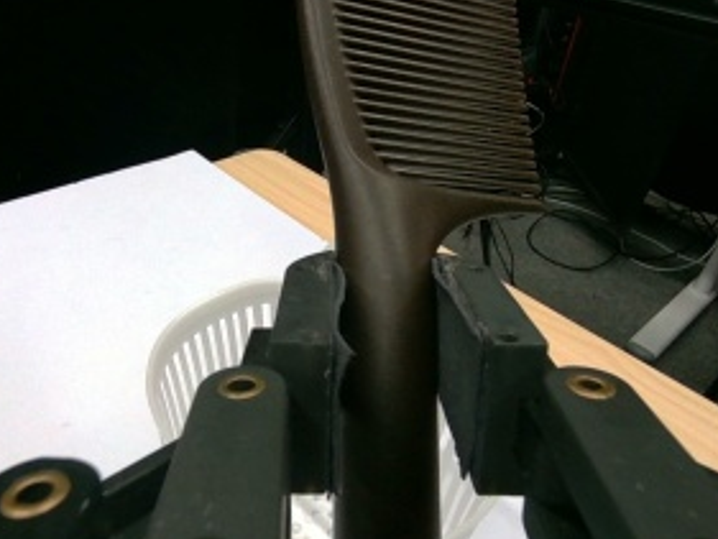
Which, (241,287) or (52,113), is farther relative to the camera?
(52,113)

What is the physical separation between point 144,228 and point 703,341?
4.576ft

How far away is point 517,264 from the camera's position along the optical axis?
5.187 ft

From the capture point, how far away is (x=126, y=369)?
12.89 inches

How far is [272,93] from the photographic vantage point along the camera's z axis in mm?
1373

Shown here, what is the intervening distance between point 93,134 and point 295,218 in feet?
2.075

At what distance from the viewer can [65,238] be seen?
1.385ft

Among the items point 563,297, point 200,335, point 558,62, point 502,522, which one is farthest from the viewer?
point 558,62

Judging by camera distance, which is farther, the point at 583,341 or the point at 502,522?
the point at 583,341

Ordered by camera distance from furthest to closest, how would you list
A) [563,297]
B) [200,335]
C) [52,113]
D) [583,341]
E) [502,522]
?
[563,297] > [52,113] > [583,341] > [502,522] > [200,335]

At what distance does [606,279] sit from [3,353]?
4.984 feet

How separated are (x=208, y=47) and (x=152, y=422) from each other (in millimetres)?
978

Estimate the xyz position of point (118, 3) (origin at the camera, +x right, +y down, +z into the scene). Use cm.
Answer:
(-39.5, -43.7, 89.1)

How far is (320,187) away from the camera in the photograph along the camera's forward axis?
1.812ft

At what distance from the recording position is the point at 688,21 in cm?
81.2

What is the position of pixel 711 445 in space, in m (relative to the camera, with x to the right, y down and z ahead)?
(0.216, 0.108, 0.347)

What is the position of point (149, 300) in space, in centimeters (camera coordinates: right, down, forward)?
(-14.5, 2.1, 37.9)

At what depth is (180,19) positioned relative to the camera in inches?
39.82

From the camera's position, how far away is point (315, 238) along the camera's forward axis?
45.4 cm

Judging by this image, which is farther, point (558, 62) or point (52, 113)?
point (558, 62)

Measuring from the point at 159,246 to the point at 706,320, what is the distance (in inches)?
57.57

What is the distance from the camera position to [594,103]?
170.2 cm

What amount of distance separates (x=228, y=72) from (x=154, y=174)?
0.748 m
